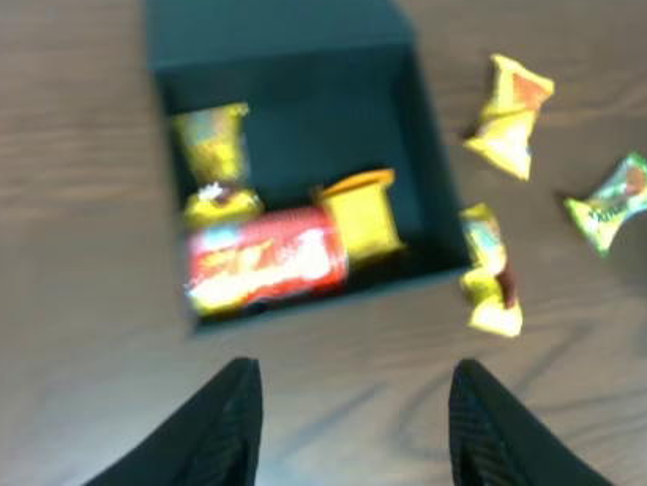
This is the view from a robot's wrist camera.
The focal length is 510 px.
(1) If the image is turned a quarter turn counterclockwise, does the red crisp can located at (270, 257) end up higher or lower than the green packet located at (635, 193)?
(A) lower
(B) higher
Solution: (A) lower
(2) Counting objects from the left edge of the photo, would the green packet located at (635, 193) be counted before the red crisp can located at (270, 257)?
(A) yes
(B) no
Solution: (B) no
